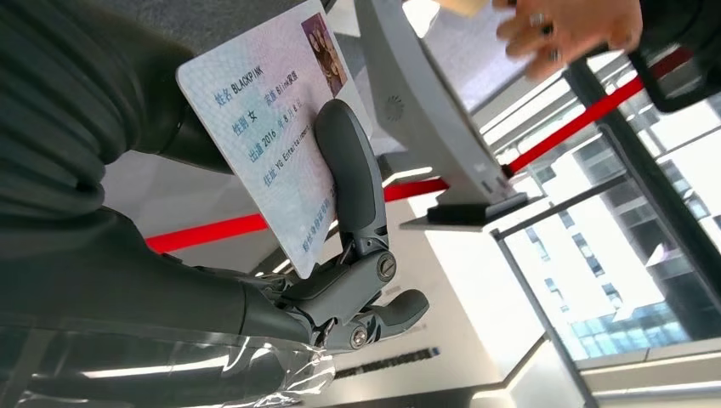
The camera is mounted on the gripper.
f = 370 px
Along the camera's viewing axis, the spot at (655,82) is 842 mm out.
